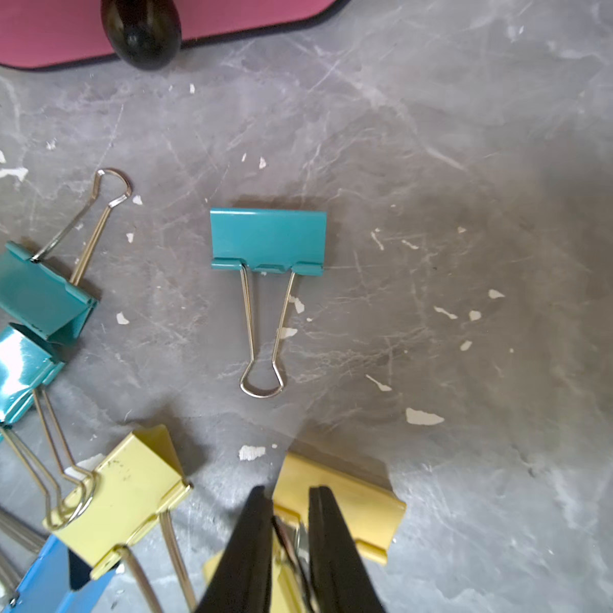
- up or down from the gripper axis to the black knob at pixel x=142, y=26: up
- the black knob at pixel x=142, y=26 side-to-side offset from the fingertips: left by 5.8 cm
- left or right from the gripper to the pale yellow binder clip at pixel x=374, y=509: right
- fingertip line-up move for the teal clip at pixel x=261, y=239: left by 1.1 cm; up by 4.5 cm
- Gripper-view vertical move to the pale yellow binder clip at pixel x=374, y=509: down
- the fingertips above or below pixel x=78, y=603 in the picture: above
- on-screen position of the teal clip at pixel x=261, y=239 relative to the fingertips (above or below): above
